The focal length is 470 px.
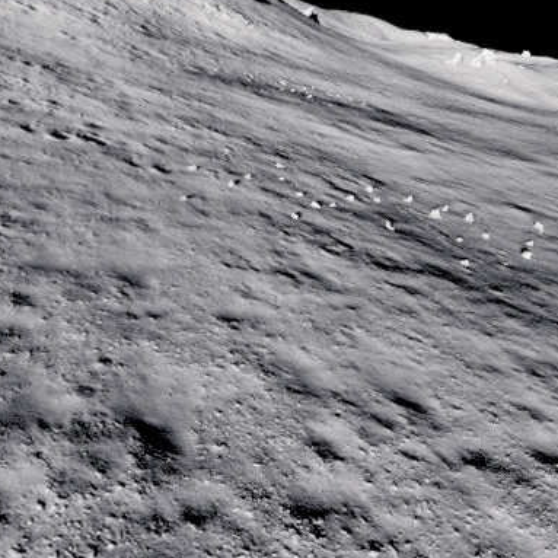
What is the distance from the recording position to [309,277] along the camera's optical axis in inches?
429

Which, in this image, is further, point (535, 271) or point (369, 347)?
point (535, 271)

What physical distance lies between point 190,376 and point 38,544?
3.06m

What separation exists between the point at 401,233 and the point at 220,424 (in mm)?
9836

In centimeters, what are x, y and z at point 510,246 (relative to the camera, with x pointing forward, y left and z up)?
(1537, -769, 103)

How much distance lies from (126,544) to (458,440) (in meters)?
4.97

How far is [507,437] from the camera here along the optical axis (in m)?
7.31

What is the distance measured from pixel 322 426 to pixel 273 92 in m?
30.7

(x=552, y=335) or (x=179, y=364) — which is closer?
(x=179, y=364)

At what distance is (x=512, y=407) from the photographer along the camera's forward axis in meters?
8.00

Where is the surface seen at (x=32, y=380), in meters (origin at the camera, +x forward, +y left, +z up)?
(6.63, 3.50, -1.47)

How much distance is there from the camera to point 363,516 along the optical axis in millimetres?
5642

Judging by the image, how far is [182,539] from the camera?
16.3 ft

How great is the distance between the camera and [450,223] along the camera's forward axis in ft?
53.5

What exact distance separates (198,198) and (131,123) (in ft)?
25.0

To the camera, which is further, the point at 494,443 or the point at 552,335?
the point at 552,335

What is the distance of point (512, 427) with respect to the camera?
297 inches

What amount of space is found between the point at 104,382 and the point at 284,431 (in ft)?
9.06

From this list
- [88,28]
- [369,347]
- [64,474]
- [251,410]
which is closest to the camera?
[64,474]

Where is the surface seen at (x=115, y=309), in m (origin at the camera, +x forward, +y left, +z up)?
(8.49, 2.95, -0.57)

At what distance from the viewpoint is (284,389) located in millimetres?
7405

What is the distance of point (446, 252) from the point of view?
545 inches

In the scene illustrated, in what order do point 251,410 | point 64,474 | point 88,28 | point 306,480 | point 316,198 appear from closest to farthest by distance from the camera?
1. point 64,474
2. point 306,480
3. point 251,410
4. point 316,198
5. point 88,28
